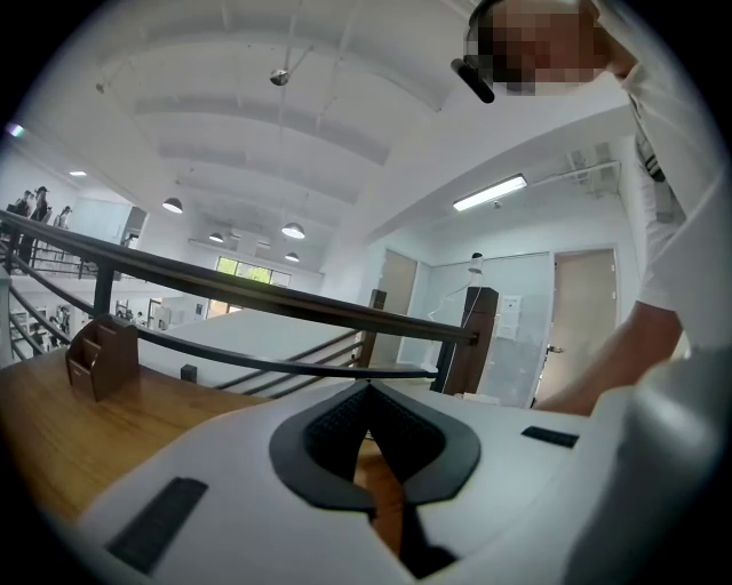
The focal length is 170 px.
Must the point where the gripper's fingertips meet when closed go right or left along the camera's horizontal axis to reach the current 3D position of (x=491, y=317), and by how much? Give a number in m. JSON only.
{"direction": "right", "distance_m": 0.716}

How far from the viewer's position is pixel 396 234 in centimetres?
342.9

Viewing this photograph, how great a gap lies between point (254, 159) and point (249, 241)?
10.492 ft

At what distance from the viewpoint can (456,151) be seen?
3.652 feet

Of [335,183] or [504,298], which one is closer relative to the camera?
[504,298]

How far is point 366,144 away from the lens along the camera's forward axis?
2.371 meters

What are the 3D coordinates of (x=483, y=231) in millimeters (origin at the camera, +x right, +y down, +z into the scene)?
(2188, -1206, 2755)

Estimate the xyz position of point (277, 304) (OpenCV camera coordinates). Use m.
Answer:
(-0.244, 0.025, 0.443)

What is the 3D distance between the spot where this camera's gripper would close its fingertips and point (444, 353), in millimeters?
795

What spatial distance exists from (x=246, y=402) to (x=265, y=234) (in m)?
6.609

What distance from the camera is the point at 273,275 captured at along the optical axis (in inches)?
235.26

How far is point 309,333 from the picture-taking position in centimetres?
190.9

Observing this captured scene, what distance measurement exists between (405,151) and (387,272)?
2157mm

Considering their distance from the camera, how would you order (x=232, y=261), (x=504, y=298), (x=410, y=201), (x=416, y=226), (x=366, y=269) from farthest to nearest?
(x=232, y=261), (x=416, y=226), (x=366, y=269), (x=504, y=298), (x=410, y=201)

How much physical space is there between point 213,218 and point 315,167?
195.97 inches

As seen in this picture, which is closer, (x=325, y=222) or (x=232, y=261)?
(x=325, y=222)

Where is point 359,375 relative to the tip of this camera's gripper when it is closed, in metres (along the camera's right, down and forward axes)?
(-0.031, 0.226, 0.460)

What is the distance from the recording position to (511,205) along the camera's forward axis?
7.378 feet

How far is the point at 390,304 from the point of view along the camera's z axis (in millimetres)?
3518

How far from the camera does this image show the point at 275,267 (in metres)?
5.871

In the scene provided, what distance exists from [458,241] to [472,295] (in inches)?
114.13

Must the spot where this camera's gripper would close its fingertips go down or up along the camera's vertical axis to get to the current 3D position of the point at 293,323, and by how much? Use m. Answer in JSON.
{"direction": "down", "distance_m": 0.267}

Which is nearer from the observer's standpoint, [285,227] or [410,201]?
[410,201]

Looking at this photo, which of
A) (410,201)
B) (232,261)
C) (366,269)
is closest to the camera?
(410,201)

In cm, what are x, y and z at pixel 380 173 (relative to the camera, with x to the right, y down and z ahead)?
(25.8, -225.7, 276.9)

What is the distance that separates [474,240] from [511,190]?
1330 mm

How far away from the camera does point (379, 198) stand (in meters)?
2.517
